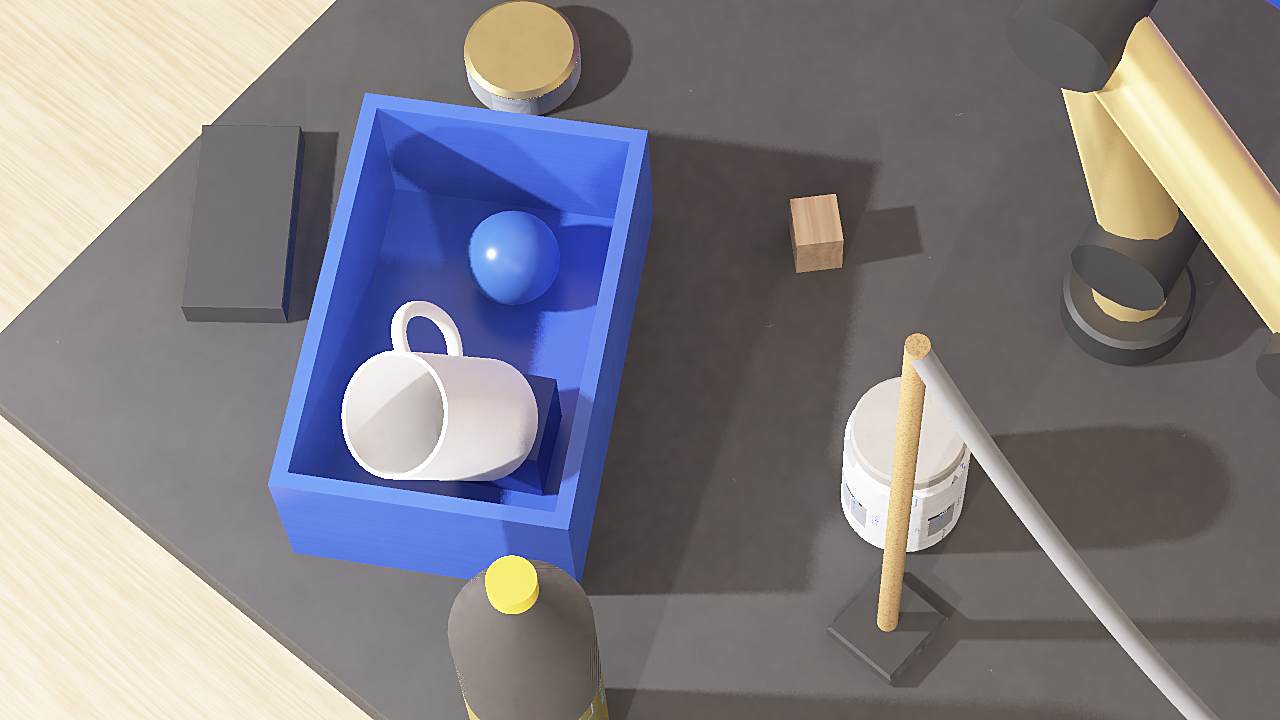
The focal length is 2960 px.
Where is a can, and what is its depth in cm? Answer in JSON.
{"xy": [522, 57], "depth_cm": 216.6}
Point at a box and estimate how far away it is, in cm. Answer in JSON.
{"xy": [243, 224], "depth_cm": 212.6}
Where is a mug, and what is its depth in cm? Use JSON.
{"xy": [412, 410], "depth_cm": 197.9}
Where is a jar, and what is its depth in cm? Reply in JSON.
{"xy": [876, 464], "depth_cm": 192.5}
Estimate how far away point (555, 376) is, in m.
2.089
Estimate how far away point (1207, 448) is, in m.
2.050
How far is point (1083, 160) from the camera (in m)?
1.913
